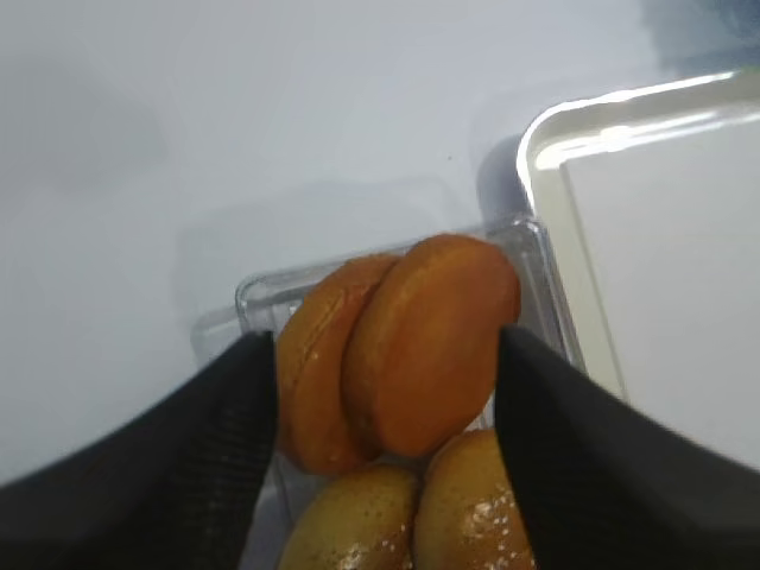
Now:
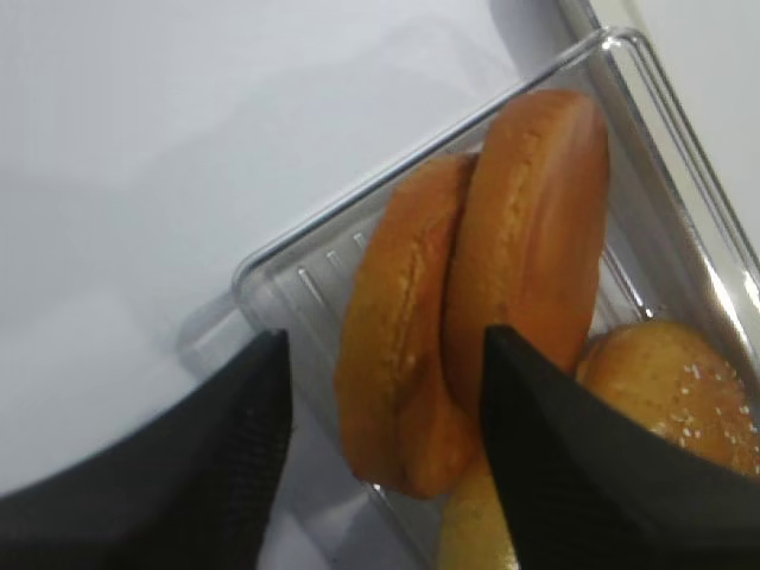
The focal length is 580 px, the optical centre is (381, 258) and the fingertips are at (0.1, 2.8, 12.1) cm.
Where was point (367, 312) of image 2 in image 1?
[300, 318]
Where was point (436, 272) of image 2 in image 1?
[351, 311]
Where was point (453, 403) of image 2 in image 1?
[341, 411]
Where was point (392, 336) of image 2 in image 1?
[308, 335]
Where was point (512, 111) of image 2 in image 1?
[434, 238]
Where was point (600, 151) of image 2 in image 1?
[505, 288]
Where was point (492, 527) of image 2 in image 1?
[342, 510]
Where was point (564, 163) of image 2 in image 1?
[460, 279]
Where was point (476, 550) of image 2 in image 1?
[325, 519]
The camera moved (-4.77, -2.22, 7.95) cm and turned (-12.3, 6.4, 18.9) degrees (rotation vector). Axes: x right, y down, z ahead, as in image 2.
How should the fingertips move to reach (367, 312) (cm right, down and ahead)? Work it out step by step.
Same point in image 1: (300, 318)
Lens distortion: small
With the camera's turn undone = (300, 318) rotated by (12.3, -6.4, -18.9) degrees = (238, 229)
Disparity in x = 238 - 367 = -129 px
Pixels from centre = 238 - 381 = -143 px
Depth = (focal length · move right - pixels from centre · move ahead) / disparity = (580 · (-4.77) - (-143) · 7.95) / (-129) = (-2766.6 - (-1136.85)) / (-129) = -1629.75 / (-129) = 12.6 cm
Right of the camera = (x - centre x) · depth / focal length = (367 - 381) · 12.6 / 580 = -0.3 cm
Down from the camera = (y - centre y) · depth / focal length = (312 - 258) · 12.6 / 580 = 1.2 cm
From the fingertips = (right, down, depth) - fingertips = (-0.3, 1.2, 12.6) - (0.1, 2.8, 12.1) = (-0.4, -1.6, 0.5) cm
If I closed now, would that point be between the fingertips? maybe
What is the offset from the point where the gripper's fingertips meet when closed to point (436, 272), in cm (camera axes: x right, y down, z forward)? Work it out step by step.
Same point in image 1: (351, 311)
Lens distortion: small
With the camera's turn undone = (351, 311) rotated by (12.3, -6.4, -18.9) degrees = (285, 206)
Disparity in x = 285 - 436 = -151 px
Pixels from centre = 285 - 381 = -96 px
Depth = (focal length · move right - pixels from centre · move ahead) / disparity = (580 · (-4.77) - (-96) · 7.95) / (-151) = (-2766.6 - (-763.2)) / (-151) = -2003.4 / (-151) = 13.3 cm
Right of the camera = (x - centre x) · depth / focal length = (436 - 381) · 13.3 / 580 = 1.3 cm
Down from the camera = (y - centre y) · depth / focal length = (272 - 258) · 13.3 / 580 = 0.3 cm
From the fingertips = (right, down, depth) - fingertips = (1.3, 0.3, 13.3) - (0.1, 2.8, 12.1) = (1.2, -2.5, 1.2) cm
If I closed now, would that point be between the fingertips? no
